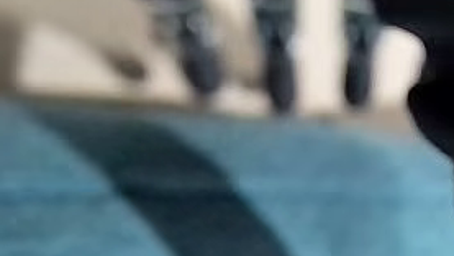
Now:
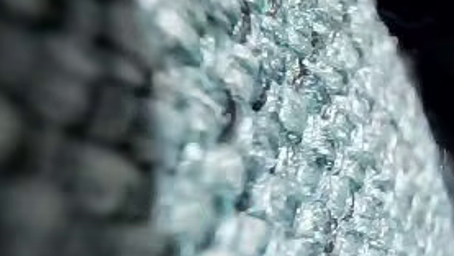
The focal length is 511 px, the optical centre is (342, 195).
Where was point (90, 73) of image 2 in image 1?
moved
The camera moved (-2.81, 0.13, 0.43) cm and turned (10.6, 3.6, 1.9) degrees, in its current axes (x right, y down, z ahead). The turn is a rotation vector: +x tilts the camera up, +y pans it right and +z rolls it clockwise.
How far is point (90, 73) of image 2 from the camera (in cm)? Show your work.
In image 1: it moved, so can't triangulate
Depth ≈ 4.1 cm
